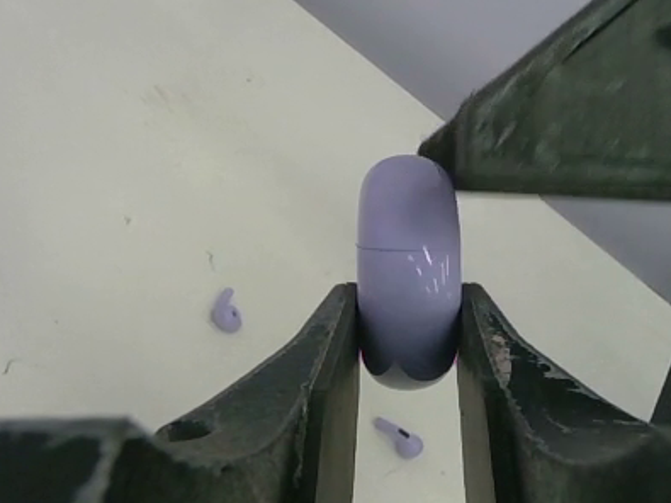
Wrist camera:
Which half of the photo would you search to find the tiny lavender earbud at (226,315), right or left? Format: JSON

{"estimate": "left"}

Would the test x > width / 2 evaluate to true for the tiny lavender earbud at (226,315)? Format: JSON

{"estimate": "no"}

